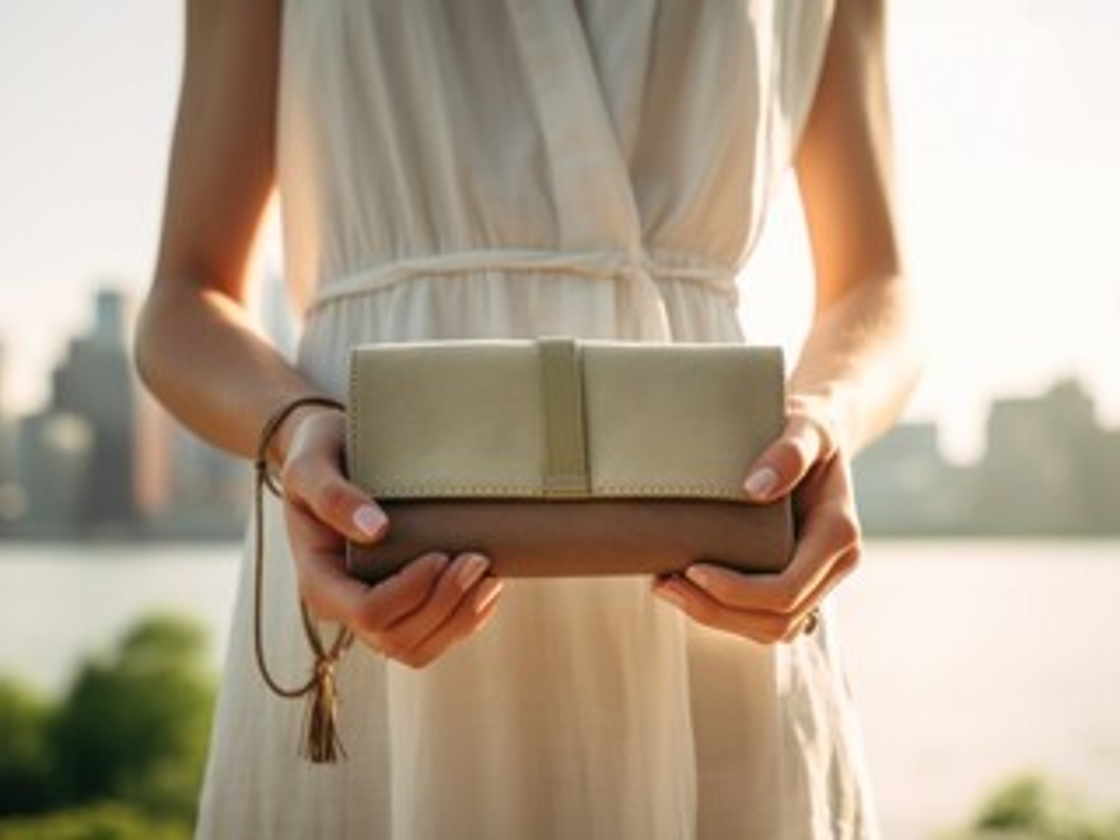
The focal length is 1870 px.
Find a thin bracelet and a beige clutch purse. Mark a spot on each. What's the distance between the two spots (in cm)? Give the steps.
Thin bracelet: pixel (323, 652), depth ≈ 104.1 cm
Beige clutch purse: pixel (568, 456), depth ≈ 101.3 cm
Offset in the image plane ≈ 17.6 cm
Depth offset = 104.1 - 101.3 = 2.8 cm
Total distance = √(offset in the image plane² + depth offset²) = √(17.6² + 2.8²) = 17.8 cm
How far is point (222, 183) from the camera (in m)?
1.198
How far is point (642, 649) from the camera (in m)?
1.091
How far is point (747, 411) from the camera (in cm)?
101.0
